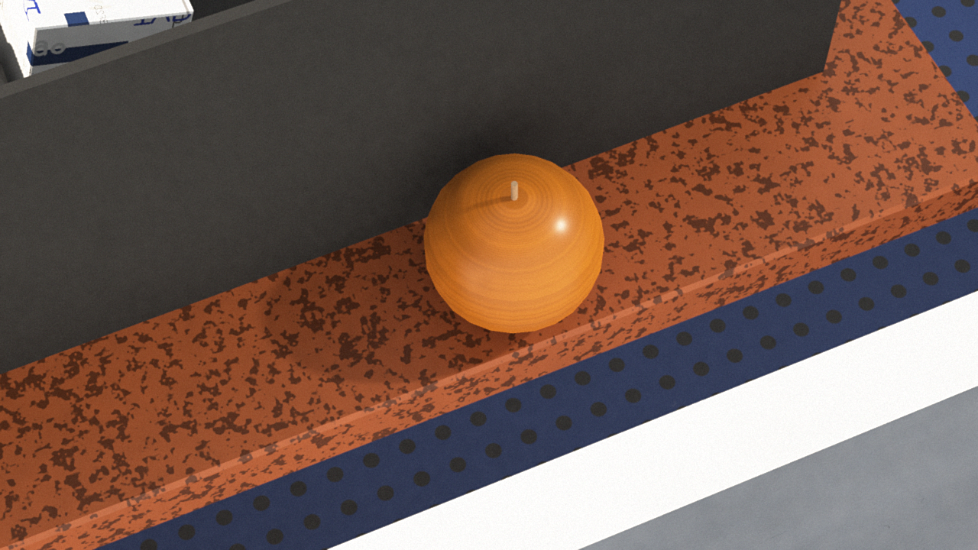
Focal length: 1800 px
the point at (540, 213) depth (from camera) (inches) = 28.1
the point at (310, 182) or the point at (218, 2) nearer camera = point at (310, 182)
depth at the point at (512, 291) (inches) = 28.1
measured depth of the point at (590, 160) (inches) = 31.8
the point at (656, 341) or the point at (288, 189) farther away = point at (656, 341)
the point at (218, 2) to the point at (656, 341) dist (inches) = 27.9
